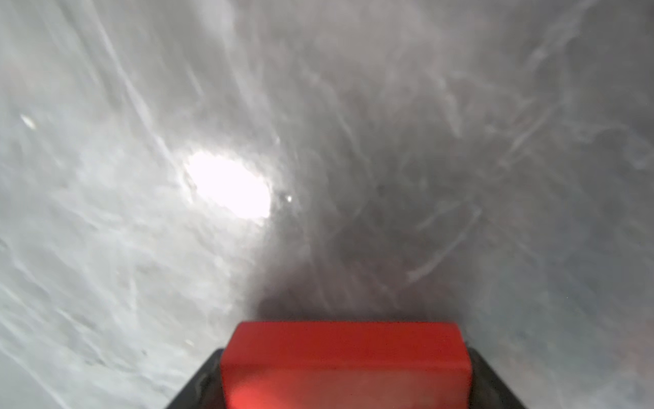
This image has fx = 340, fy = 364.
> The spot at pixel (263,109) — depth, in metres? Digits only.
0.085
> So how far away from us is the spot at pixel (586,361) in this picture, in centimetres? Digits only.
10.2
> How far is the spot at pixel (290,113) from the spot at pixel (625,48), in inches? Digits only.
3.1
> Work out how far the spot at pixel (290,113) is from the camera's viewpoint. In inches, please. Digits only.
3.3
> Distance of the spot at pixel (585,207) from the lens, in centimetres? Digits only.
8.7
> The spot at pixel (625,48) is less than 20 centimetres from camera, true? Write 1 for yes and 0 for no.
1
